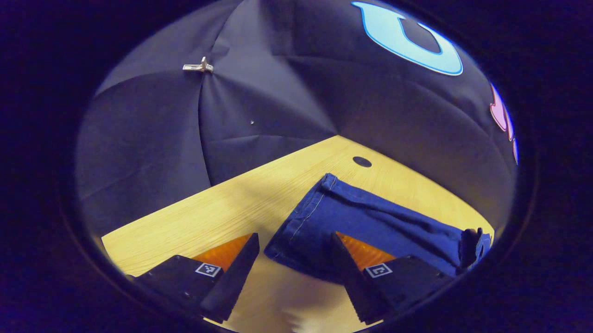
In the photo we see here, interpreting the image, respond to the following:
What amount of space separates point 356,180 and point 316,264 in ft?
0.74

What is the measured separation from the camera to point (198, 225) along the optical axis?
0.15 metres

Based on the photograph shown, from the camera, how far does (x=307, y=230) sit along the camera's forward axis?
6.63 inches

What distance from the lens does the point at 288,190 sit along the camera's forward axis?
0.786 feet

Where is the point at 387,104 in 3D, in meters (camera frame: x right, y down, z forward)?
(0.254, -0.204, 0.316)

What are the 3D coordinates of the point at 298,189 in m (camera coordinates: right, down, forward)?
(0.005, 0.039, 0.247)

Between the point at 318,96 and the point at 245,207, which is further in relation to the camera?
the point at 318,96

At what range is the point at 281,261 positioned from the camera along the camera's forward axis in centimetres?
13.0

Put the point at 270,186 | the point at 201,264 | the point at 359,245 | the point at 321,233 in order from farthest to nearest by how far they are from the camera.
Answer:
the point at 270,186, the point at 321,233, the point at 359,245, the point at 201,264

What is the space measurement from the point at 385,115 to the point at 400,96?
85mm

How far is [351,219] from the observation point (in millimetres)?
194

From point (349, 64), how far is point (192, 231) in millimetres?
526

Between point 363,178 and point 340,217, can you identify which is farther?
point 363,178

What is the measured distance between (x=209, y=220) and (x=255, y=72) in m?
0.48

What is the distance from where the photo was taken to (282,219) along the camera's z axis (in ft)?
0.61

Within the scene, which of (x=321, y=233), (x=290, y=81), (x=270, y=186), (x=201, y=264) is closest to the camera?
(x=201, y=264)

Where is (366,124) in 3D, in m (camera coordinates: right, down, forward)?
(0.223, -0.159, 0.410)

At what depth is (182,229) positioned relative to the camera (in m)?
0.14

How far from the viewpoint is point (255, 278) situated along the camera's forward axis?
0.11 m

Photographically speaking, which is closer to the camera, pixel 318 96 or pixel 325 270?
pixel 325 270

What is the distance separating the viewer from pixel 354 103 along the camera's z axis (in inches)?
15.03

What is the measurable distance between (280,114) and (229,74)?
0.25 m

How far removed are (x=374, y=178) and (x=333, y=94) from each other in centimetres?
31.2
